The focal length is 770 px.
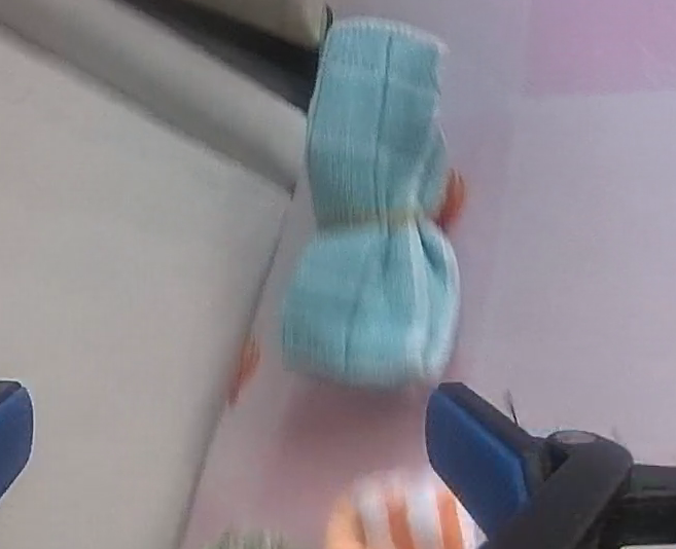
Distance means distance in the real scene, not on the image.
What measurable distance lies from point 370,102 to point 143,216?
0.406ft

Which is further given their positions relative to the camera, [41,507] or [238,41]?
[238,41]

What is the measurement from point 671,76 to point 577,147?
0.046 m

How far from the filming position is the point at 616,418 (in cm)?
24.1

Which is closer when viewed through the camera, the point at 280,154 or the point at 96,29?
the point at 96,29

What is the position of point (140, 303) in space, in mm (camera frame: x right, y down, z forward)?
(-91, 14, 347)

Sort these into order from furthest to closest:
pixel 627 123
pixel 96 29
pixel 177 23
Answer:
1. pixel 177 23
2. pixel 96 29
3. pixel 627 123

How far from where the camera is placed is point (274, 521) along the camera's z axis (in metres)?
0.324

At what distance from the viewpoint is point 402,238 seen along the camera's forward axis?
0.958 feet

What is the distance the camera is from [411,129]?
11.37 inches

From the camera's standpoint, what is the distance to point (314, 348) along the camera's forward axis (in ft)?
0.942

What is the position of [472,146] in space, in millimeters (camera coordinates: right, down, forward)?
(57, -52, 313)

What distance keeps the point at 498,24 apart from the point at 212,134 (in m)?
0.146

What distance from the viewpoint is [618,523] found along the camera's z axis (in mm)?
84

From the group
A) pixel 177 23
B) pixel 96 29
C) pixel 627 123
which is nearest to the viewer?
pixel 627 123

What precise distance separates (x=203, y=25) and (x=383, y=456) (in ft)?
0.754

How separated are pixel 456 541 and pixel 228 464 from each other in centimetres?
14.5

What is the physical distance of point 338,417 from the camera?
0.321 meters

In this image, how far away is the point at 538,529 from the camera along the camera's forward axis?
0.245 ft

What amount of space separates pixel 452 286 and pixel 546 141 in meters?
0.067

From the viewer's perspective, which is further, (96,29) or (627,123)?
(96,29)

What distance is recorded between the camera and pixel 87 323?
329mm

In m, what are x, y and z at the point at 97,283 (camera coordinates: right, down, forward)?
(-0.107, 0.005, 0.330)
